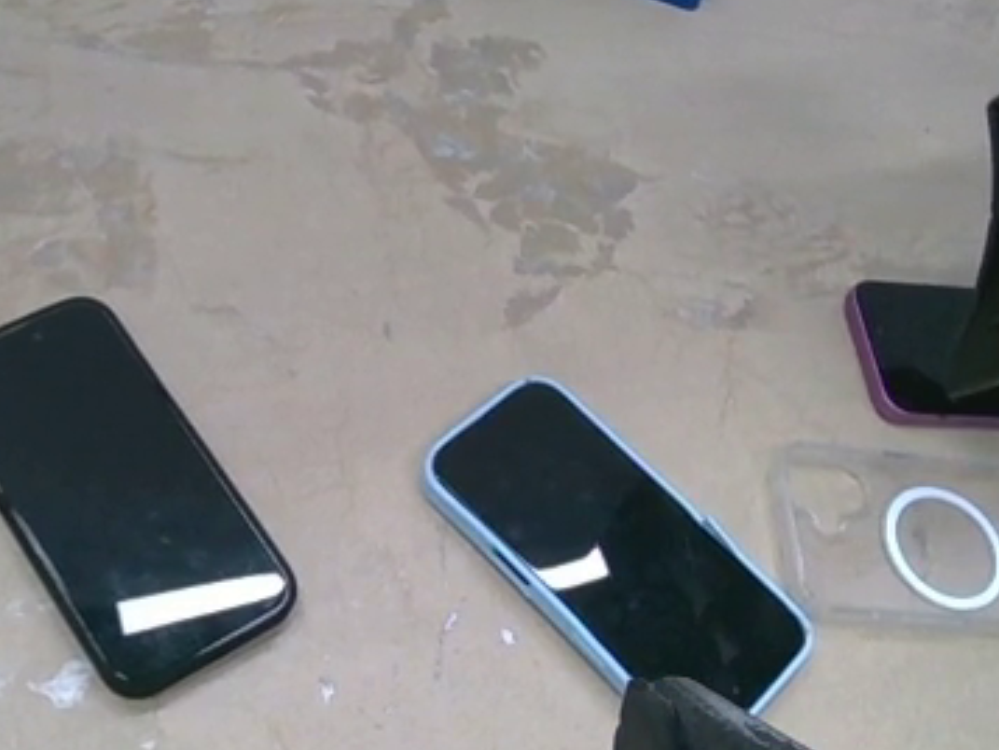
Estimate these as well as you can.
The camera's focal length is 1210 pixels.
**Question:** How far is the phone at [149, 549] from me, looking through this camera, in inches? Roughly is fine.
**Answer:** ~17 in.

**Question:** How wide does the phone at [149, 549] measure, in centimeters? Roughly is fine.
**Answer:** ~7 cm.

